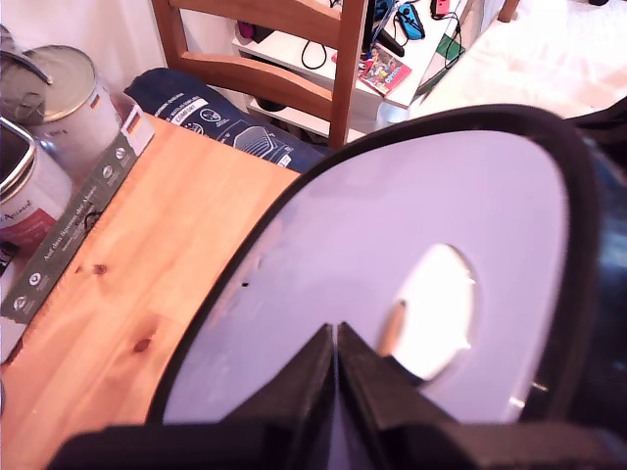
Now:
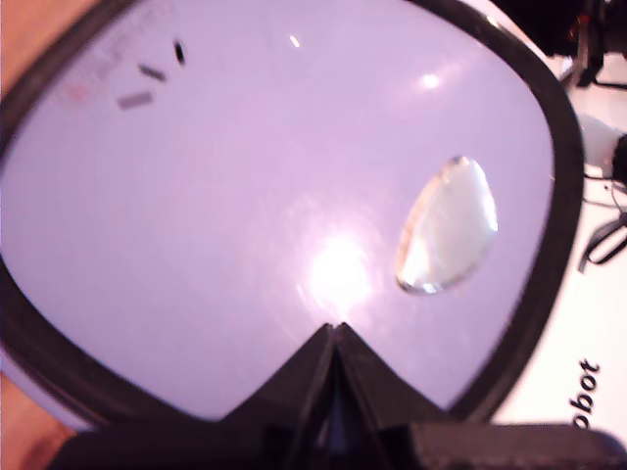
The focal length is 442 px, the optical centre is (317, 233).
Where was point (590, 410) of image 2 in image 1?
out of view
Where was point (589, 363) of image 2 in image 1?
out of view
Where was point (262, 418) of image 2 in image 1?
on the gripper
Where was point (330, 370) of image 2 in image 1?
on the gripper
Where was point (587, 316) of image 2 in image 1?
out of view
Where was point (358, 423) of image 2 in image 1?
on the gripper
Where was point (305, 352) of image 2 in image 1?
on the gripper
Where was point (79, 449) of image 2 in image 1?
on the gripper
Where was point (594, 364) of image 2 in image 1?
out of view
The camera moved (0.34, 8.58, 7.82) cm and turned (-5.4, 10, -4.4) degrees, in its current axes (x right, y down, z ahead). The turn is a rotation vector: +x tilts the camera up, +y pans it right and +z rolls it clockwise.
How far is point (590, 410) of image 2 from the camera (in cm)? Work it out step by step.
Match in image 1: out of view, so can't triangulate
Depth ~ 37.1 cm
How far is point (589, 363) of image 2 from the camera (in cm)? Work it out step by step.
Match in image 1: out of view, so can't triangulate
Depth ~ 38.5 cm
